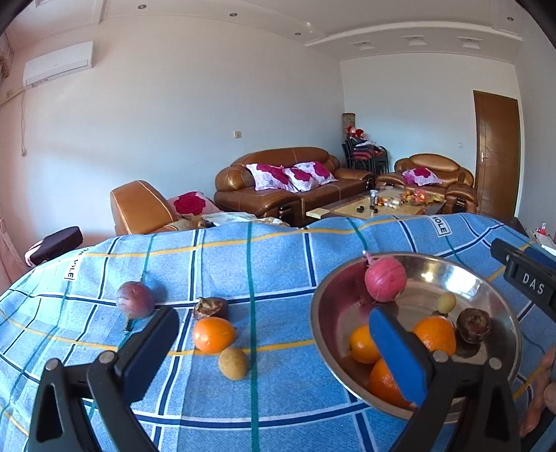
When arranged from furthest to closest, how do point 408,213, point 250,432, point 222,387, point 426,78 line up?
point 426,78, point 408,213, point 222,387, point 250,432

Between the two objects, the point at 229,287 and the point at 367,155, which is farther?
the point at 367,155

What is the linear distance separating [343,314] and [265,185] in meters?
2.190

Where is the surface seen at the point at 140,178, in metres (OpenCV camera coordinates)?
(-1.419, -0.518, 2.033)

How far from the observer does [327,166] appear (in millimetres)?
3364

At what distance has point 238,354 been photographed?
16.9 centimetres

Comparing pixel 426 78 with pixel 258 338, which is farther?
pixel 426 78

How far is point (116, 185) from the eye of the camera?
1.867 m

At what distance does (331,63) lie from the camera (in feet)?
11.825

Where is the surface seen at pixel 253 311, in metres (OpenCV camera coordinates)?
(-0.028, 0.099, 0.252)

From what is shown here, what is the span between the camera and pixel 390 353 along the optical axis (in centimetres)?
7.6

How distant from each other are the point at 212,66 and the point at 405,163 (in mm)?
3171

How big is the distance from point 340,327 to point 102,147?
2.483 meters

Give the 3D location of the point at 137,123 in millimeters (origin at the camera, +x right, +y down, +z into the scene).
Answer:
(-1433, -1086, 1869)

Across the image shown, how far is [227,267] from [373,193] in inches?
64.56

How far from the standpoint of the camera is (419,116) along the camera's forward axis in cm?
308.3

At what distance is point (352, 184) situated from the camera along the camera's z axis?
2.911 metres

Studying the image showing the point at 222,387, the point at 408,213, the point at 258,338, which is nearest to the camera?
the point at 222,387

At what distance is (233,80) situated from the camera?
2485 mm

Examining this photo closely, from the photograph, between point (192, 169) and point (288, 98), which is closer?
point (192, 169)

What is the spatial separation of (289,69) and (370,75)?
1.705 meters

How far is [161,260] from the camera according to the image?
295 millimetres

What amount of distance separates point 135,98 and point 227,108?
45.29 inches
